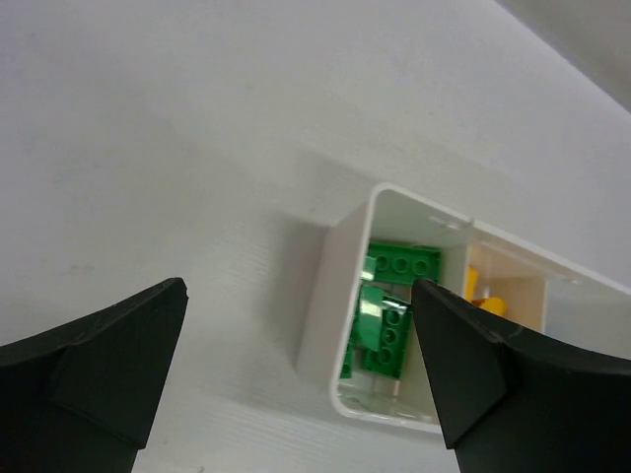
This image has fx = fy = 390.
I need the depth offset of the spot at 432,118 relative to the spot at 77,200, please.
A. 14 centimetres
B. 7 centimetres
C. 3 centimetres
A.
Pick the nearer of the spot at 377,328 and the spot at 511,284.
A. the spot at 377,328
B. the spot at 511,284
A.
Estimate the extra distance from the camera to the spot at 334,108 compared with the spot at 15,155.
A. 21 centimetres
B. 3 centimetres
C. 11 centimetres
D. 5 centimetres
C.
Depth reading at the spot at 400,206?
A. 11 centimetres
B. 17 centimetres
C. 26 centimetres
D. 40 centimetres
C.
